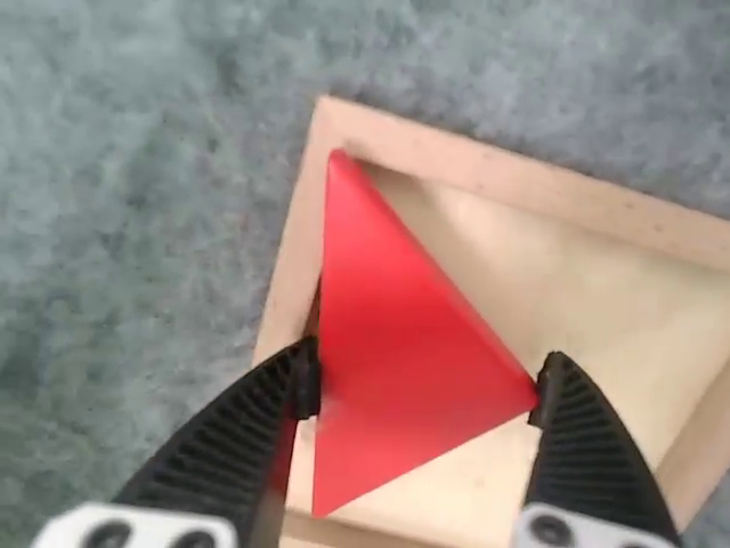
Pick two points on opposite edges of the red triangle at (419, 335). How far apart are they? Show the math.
Actual size ≈ 3.8 cm
Edges: (320, 332), (498, 338)
Size in the image = √((498 - 320)² + (338 - 332)²) = 178 px
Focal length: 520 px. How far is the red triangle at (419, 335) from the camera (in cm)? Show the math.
Depth = focal length × actual size / size in the image = 520 × 3.8 / 178 = 11.1 cm
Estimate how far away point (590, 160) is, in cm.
11.5
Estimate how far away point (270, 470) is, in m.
0.087
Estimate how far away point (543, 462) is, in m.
0.087
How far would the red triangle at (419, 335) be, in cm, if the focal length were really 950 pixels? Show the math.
Depth = focal length × actual size / size in the image = 950 × 3.8 / 178 = 20.3 cm
